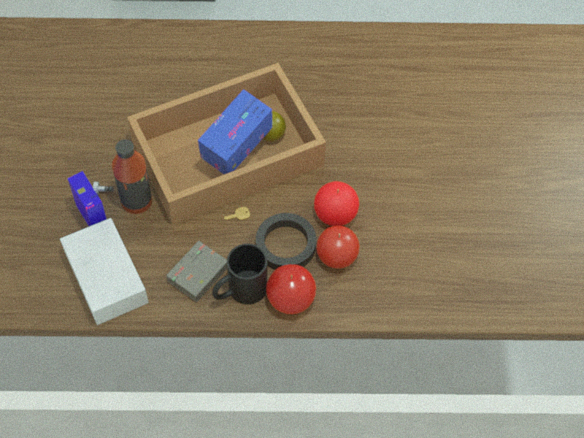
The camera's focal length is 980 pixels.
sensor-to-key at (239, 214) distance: 5.7 feet
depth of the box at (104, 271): 5.4 feet
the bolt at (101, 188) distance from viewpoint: 5.8 feet
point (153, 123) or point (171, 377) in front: point (153, 123)
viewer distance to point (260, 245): 5.6 feet
